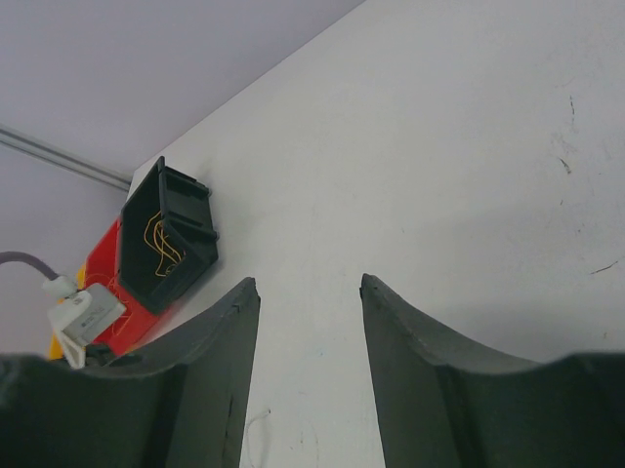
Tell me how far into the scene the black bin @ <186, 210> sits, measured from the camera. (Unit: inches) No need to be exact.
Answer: 19 inches or so.
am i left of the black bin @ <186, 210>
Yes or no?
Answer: no
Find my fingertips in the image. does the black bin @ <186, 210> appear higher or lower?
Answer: The black bin @ <186, 210> is higher in the image.
